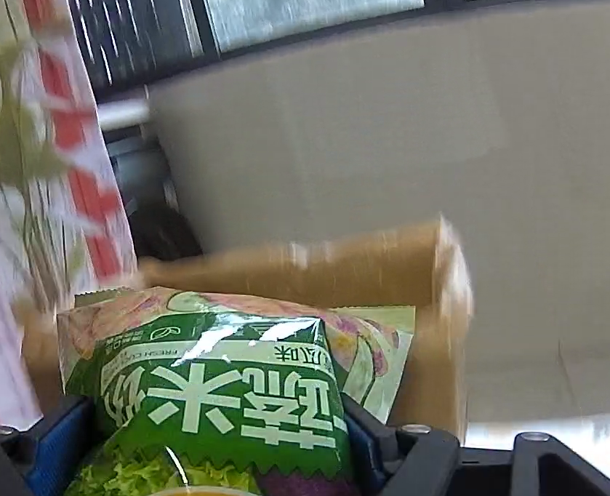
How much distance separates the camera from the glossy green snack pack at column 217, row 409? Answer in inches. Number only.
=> 4.1
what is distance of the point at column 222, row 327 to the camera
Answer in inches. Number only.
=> 5.0
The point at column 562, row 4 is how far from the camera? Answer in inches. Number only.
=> 48.2
